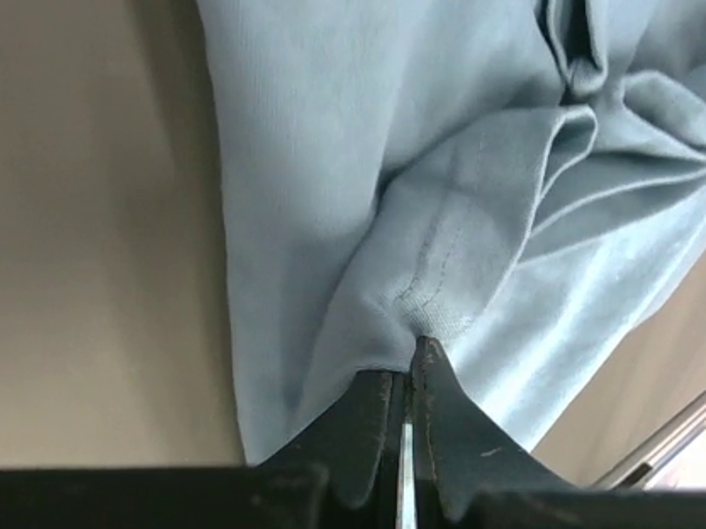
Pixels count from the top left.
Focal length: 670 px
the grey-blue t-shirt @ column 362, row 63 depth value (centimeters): 13.6
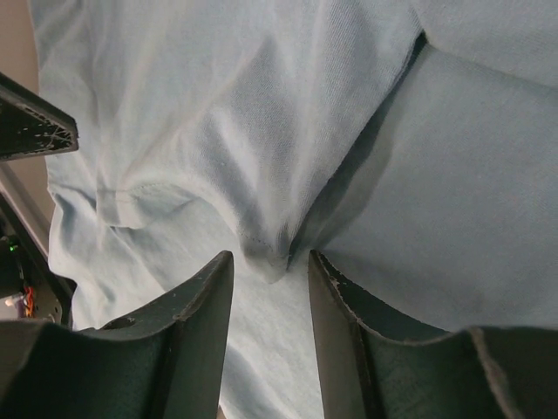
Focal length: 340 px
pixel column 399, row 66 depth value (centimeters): 10.9
